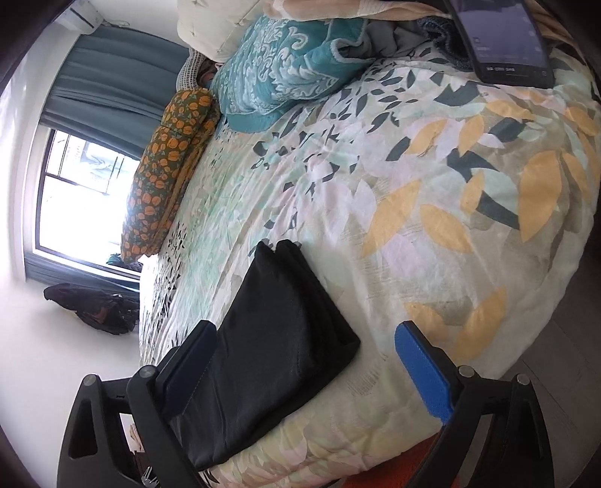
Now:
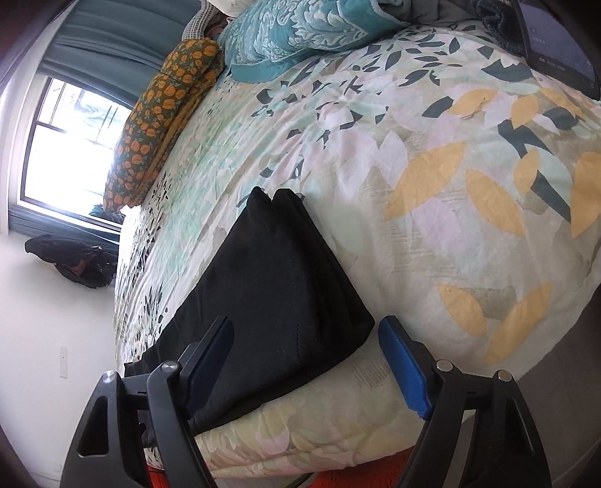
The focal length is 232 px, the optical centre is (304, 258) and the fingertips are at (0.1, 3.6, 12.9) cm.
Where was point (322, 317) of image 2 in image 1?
[317, 341]
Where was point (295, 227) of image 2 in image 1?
[294, 272]
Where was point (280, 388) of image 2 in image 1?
[292, 403]
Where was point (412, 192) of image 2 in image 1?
[381, 231]
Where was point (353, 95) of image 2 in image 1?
[332, 145]
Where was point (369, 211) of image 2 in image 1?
[349, 252]
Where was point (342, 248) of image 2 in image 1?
[331, 285]
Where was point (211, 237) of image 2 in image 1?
[229, 283]
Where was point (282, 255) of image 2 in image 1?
[286, 296]
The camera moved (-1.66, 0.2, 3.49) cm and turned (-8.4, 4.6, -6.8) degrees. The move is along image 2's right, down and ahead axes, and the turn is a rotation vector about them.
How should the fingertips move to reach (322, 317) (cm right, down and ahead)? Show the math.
Match in image 1: (317, 341)
Lens distortion: small
Without the rotation = (317, 341) rotated by (8.4, -4.6, 6.8) degrees = (291, 304)
Parallax in x = 291 - 322 = -31 px
Pixels from centre = 291 - 304 = -13 px
Depth = (focal length × move right - pixels from centre × move ahead) / parallax = (232 × (-1.66) - (-13) × 3.49) / (-31) = (-385.12 - (-45.37)) / (-31) = -339.75 / (-31) = 11.0 cm
Right of the camera = (x - centre x) × depth / focal length = (322 - 304) × 11.0 / 232 = 0.9 cm
Down from the camera = (y - centre y) × depth / focal length = (317 - 258) × 11.0 / 232 = 2.8 cm
Offset = (right, down, depth) - fingertips = (0.9, 2.8, 11.0) - (0.1, 3.6, 12.9) = (0.8, -0.8, -1.9) cm
Is that point where the fingertips would close? maybe
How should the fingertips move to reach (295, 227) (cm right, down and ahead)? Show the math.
Match in image 1: (294, 272)
Lens distortion: small
Without the rotation = (294, 272) rotated by (8.4, -4.6, 6.8) degrees = (276, 236)
Parallax in x = 276 - 295 = -19 px
Pixels from centre = 276 - 304 = -28 px
Depth = (focal length × move right - pixels from centre × move ahead) / parallax = (232 × (-1.66) - (-28) × 3.49) / (-19) = (-385.12 - (-97.72)) / (-19) = -287.4 / (-19) = 15.1 cm
Right of the camera = (x - centre x) × depth / focal length = (295 - 304) × 15.1 / 232 = -0.6 cm
Down from the camera = (y - centre y) × depth / focal length = (227 - 258) × 15.1 / 232 = -2.0 cm
Offset = (right, down, depth) - fingertips = (-0.6, -2.0, 15.1) - (0.1, 3.6, 12.9) = (-0.7, -5.6, 2.2) cm
Is that point where the fingertips would close? no
